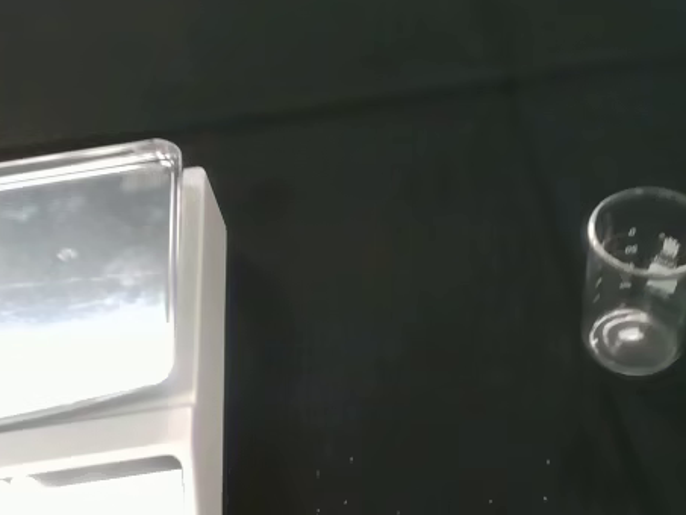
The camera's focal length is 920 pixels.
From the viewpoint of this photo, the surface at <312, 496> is 419 mm away.
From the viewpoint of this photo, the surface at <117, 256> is 439 mm away.
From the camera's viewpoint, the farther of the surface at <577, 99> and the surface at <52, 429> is the surface at <577, 99>.
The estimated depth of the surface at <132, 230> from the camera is 448 mm.
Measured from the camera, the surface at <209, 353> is 437 mm away.
